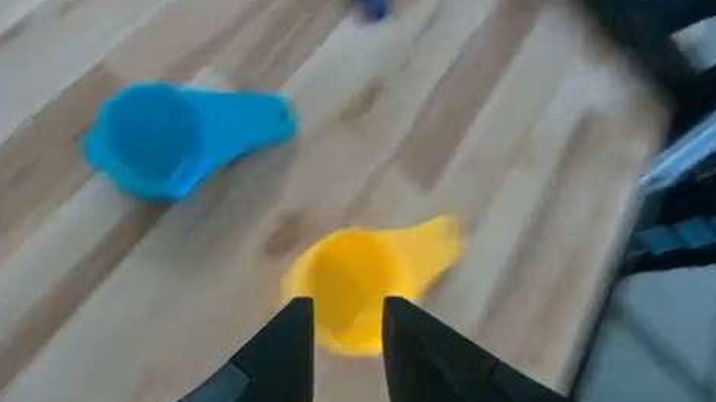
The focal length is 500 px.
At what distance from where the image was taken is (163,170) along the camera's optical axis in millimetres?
277

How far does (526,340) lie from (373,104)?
0.22m

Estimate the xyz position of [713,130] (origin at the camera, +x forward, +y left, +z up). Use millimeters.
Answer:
(516, -337, 66)

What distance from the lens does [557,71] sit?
49.9cm

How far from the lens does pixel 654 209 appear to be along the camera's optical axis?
1.714 ft

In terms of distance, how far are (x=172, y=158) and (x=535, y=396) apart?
260mm

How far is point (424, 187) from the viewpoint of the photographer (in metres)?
0.39

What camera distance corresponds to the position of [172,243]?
0.28 meters

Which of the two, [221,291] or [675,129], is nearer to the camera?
[221,291]

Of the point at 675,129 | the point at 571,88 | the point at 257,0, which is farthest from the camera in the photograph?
the point at 675,129

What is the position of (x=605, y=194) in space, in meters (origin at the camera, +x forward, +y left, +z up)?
(0.490, -0.228, 0.005)

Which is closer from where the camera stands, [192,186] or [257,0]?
[192,186]

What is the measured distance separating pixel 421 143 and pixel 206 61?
6.66 inches

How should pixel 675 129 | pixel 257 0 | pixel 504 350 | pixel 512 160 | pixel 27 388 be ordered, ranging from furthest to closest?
pixel 675 129, pixel 512 160, pixel 504 350, pixel 257 0, pixel 27 388

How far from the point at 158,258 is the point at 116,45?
0.13 metres

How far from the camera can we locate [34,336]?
0.769 ft

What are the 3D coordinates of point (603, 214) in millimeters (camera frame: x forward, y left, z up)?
(482, -224, -13)

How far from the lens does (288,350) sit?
76 mm

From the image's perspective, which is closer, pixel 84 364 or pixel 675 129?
pixel 84 364

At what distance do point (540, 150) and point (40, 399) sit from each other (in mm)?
417

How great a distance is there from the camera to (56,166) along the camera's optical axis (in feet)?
0.85

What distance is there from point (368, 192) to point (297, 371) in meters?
0.29

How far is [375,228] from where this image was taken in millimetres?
354
